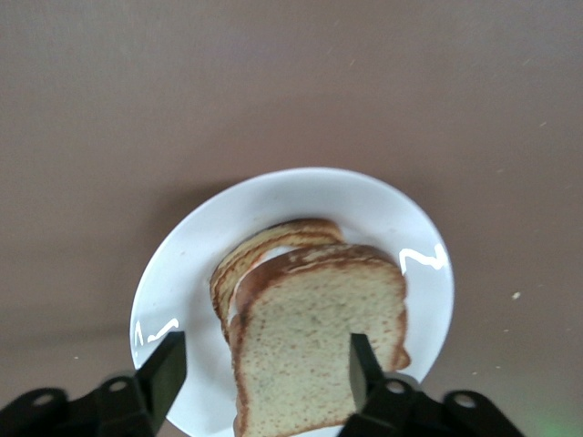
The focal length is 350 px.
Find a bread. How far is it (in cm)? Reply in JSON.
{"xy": [302, 300], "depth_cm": 18.7}
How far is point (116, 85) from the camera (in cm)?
20.2
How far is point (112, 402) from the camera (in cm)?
10.3
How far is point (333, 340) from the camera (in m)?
0.203
